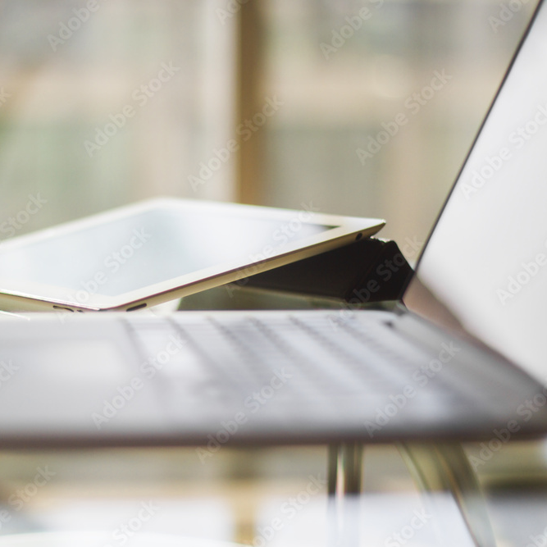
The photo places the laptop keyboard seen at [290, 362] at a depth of 32.4 cm.
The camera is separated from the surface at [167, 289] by 40.7 cm.
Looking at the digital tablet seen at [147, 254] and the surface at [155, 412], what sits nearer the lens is the surface at [155, 412].
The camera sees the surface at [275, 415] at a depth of 27.1 cm.
